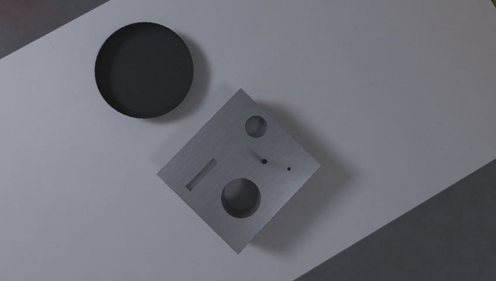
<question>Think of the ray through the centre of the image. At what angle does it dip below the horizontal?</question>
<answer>86 degrees.</answer>
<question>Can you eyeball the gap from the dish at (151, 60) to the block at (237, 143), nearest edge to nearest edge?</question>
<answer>58 mm.</answer>
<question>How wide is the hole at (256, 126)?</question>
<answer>30 mm.</answer>
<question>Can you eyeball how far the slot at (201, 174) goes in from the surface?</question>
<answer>6 mm.</answer>
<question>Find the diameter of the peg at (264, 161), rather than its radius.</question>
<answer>6 mm.</answer>
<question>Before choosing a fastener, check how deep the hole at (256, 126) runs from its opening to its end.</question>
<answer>26 mm.</answer>
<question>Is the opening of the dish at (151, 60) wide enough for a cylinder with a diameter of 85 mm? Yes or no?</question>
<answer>Yes.</answer>
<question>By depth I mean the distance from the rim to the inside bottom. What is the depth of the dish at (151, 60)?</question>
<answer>19 mm.</answer>
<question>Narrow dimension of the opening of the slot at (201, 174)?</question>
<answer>9 mm.</answer>
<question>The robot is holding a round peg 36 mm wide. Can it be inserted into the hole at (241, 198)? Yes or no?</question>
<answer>Yes.</answer>
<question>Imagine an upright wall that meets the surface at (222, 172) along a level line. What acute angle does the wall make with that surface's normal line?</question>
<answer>0 degrees.</answer>
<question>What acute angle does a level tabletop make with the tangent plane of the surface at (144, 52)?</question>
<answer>0 degrees.</answer>
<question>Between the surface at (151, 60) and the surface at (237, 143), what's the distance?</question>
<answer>202 mm.</answer>
